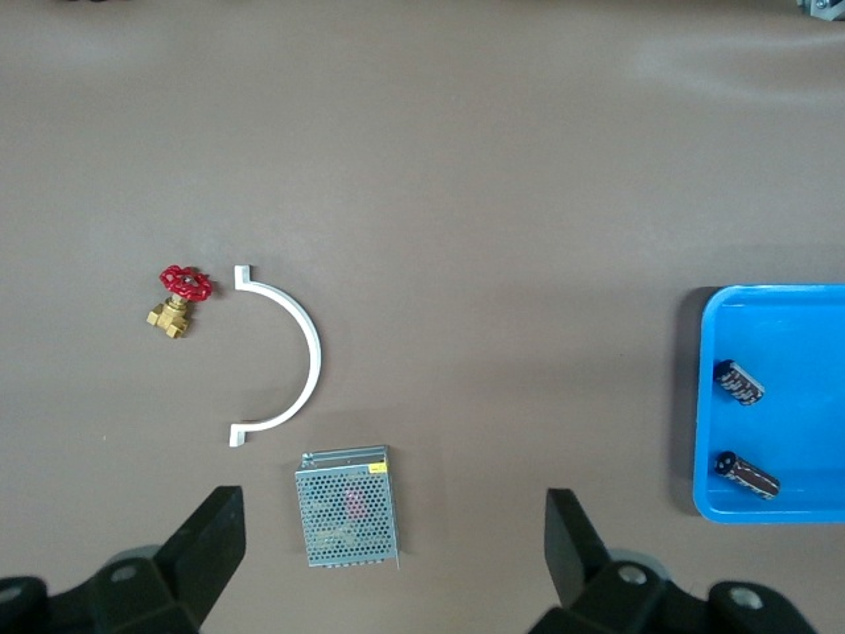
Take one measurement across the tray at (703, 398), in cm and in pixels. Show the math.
Actual span ≈ 26.4 cm
Edges: (769, 285), (769, 523)
Span in pixels = 523 - 285 = 238 px
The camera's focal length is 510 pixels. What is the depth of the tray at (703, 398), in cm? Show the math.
Depth = focal length × actual span / span in pixels = 510 × 26.4 / 238 = 56.6 cm
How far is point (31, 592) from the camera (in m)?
0.098
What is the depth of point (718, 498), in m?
0.577
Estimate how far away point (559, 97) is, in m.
0.546
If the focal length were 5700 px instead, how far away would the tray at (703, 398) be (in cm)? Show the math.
Depth = focal length × actual span / span in pixels = 5700 × 26.4 / 238 = 632.3 cm
